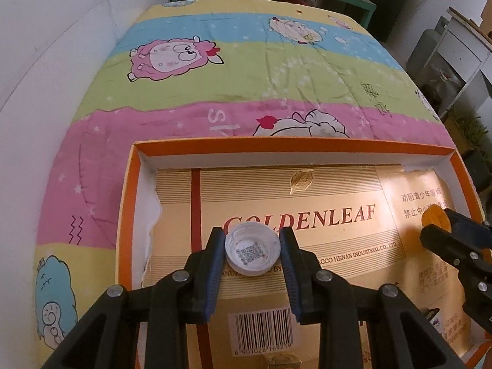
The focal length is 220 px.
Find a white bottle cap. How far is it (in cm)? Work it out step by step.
Pixel: (252, 254)
Endpoints: (249, 221), (257, 276)
Size in pixels = sqrt((257 - 249)^2 + (276 - 221)^2) = 56 px
Real size ≈ 3.1 cm
Depth = focal length * real size / size in pixels = 220 * 3.1 / 56 = 12.2 cm
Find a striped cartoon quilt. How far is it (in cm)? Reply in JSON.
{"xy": [219, 86], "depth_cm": 20.3}
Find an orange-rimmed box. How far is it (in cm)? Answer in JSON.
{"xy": [292, 143], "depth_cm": 14.1}
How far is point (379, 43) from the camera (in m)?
0.354
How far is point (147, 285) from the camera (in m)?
0.107
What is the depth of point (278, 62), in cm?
23.7
